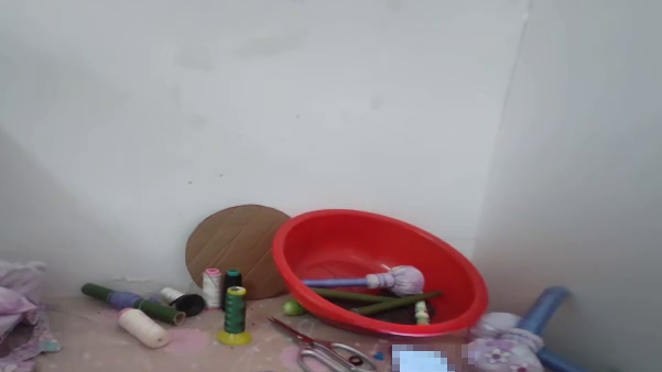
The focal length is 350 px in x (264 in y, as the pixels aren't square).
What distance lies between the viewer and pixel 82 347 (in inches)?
16.03

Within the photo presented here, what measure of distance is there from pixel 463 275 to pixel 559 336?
182mm

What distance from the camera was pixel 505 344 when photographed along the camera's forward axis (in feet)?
1.676

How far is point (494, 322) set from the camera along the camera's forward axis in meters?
0.615

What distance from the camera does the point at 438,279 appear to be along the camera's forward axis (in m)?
0.744

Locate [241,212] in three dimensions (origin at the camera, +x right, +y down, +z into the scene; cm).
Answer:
(-18.0, 6.4, 71.7)

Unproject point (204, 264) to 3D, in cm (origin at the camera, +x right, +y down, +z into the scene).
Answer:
(-25.8, 21.0, 67.9)

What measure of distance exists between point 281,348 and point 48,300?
0.532 meters

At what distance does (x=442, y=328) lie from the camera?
56.9 cm

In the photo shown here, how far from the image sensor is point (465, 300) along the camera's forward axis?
2.287 ft

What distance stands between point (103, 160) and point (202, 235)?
29.5 centimetres

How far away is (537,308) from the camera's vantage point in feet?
2.091

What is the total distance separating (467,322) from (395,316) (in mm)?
122

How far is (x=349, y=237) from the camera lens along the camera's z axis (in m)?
0.718

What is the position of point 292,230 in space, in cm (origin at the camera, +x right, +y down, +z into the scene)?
(-6.9, 10.6, 66.9)

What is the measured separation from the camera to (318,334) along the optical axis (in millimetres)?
589
